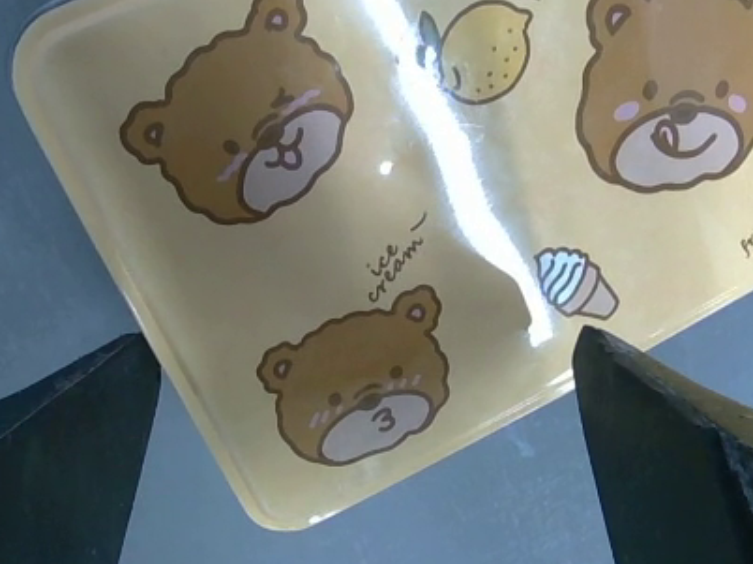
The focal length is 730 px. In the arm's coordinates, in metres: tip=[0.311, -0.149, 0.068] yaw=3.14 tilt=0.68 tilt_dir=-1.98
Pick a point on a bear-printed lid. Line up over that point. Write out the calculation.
Bear-printed lid: pixel (527, 85)
Where the gripper would land: (363, 348)
Offset right in the image ≈ 0.034 m
Offset up in the image ≈ 0.052 m
Image right, in the arm's axes = (cos(yaw), sin(yaw)) = (cos(3.14), sin(3.14)) = (-1.000, 0.002)
Image up, in the arm's axes = (-sin(yaw), cos(yaw)) = (-0.002, -1.000)
Move = offset right × image right + offset up × image up = 0.034 × (-1.000, 0.002) + 0.052 × (-0.002, -1.000) = (-0.034, -0.052) m
New position = tip + move = (0.311, -0.149) + (-0.034, -0.052) = (0.277, -0.201) m
Distance to move = √((-0.034)² + (-0.052)²) = 0.062 m
Lined up already (within 0.02 m)? 0.062 ≥ 0.02, so no
